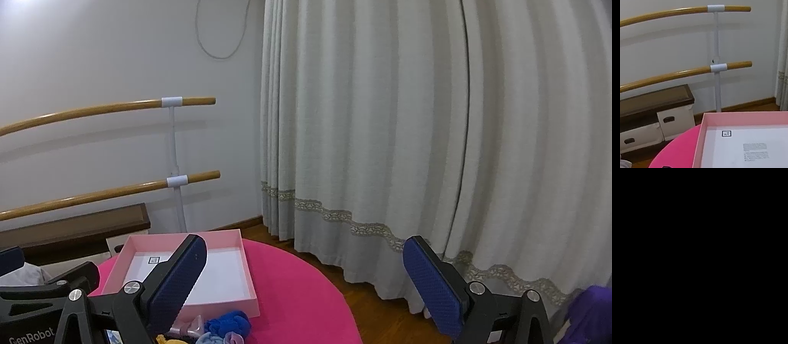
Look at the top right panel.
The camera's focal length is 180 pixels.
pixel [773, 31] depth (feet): 5.8
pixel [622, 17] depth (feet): 4.6
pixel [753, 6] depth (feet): 5.4
